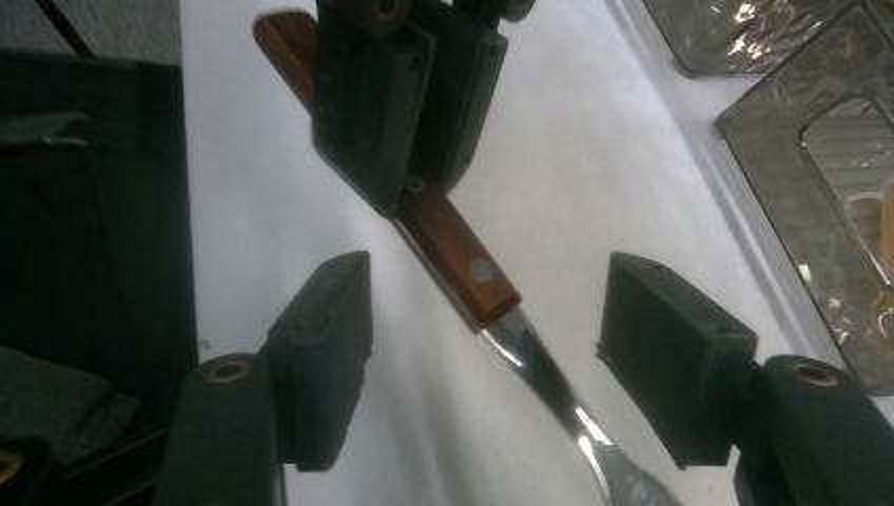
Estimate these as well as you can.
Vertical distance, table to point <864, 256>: 3.1cm
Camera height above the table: 14.5cm
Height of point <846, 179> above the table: 4.0cm
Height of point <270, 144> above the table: 0.0cm
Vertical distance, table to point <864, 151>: 5.0cm
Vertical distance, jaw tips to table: 4.7cm
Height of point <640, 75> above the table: 0.0cm
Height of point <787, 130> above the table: 3.0cm
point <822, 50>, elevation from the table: 5.7cm
